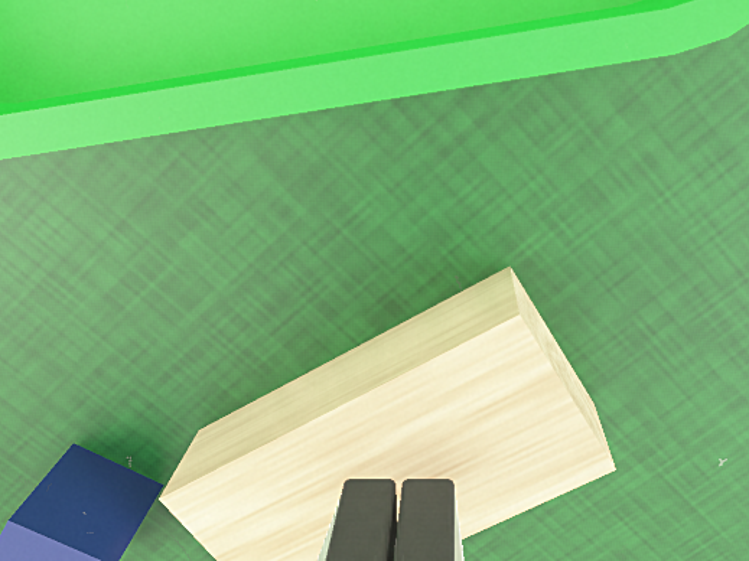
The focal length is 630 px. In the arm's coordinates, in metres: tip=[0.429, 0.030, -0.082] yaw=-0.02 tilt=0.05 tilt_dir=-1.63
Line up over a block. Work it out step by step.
Block: at (399, 420)
Spot straight below the gripper: (403, 477)
Error right in the picture ≈ 0.000 m
Error up in the picture ≈ 0.014 m
Picture right, in the arm's axes = (cos(yaw), sin(yaw)) = (cos(-0.02), sin(-0.02)) = (1.000, -0.020)
Picture up, in the arm's axes = (-sin(yaw), cos(yaw)) = (0.020, 1.000)
Move = error right × picture right + error up × picture up = 0.000 × (1.000, -0.020) + 0.014 × (0.020, 1.000) = (0.000, 0.014) m
New position = tip + move = (0.429, 0.030) + (0.000, 0.014) = (0.429, 0.044) m
Length of the move = √(0.000² + 0.014²) = 0.014 m
Lined up before moving (within 0.02 m)? 0.014 < 0.02, so yes
